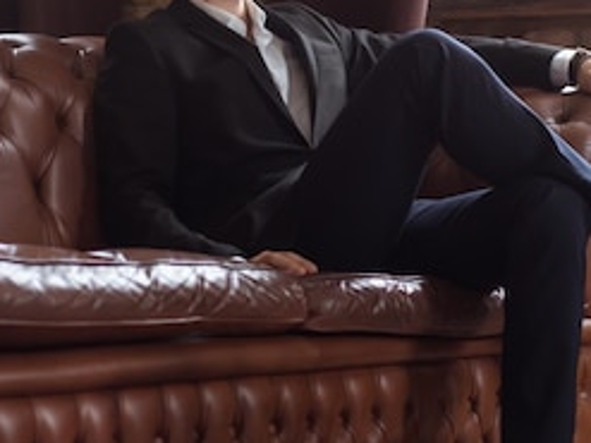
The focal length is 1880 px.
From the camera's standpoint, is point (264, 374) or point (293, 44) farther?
point (293, 44)

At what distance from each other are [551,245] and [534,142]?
0.60ft

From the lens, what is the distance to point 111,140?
3.39 meters

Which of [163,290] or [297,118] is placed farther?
[297,118]

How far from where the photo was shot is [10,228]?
3.42 metres

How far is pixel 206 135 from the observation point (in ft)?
11.4

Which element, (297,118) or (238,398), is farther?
(297,118)

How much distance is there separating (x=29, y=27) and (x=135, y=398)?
2170mm

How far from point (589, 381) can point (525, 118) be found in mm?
727

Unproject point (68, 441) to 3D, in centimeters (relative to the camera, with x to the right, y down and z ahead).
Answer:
(-32, 31, 271)

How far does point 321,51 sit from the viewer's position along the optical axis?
3.65 meters

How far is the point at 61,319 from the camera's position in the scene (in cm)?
267

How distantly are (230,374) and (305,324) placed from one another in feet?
0.58

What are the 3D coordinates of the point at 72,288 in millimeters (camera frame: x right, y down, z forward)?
(-315, 94, 2692)

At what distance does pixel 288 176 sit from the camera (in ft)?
11.4

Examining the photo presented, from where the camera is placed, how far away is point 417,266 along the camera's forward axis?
3.35 meters

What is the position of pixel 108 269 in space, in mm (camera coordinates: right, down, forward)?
(-272, 69, 2767)

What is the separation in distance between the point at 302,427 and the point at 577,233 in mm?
548

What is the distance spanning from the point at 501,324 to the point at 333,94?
56cm

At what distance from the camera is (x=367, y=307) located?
314 cm

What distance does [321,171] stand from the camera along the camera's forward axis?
3226 millimetres
